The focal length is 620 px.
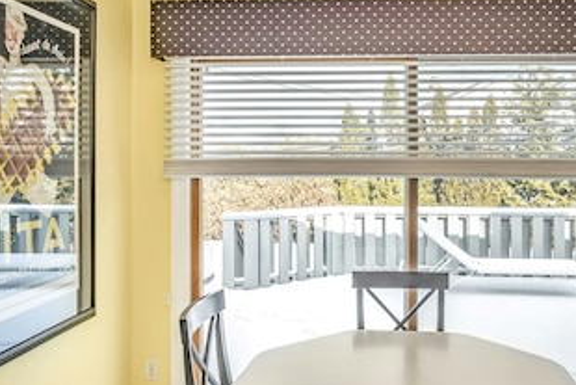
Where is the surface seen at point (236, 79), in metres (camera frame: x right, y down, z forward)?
(-0.26, -0.59, 3.25)

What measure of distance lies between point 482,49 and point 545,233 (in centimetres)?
100

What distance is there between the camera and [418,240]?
3.23 metres

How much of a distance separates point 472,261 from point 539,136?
2.39 feet

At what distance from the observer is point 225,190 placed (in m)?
3.40

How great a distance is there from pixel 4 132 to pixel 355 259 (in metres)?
1.82

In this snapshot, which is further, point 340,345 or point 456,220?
point 456,220

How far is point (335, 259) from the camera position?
3.37 metres

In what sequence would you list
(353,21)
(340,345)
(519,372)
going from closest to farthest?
(519,372) → (340,345) → (353,21)

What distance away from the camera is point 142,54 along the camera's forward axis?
332 centimetres

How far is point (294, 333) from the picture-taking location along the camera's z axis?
3.45 m

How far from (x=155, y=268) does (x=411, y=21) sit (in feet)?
6.05

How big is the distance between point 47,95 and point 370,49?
4.88ft

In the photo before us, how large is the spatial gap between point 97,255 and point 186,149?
70 cm

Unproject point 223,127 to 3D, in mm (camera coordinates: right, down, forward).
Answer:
(-323, -339, 3255)

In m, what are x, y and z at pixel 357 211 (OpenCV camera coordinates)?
(0.37, 0.10, 3.28)

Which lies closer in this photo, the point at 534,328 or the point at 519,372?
the point at 519,372

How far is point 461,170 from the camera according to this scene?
3.05 m

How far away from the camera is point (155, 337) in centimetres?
341

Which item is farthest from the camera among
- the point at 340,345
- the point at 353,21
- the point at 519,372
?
the point at 353,21

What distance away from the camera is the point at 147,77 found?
3321mm

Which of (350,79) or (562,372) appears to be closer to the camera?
(562,372)

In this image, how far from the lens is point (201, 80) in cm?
329
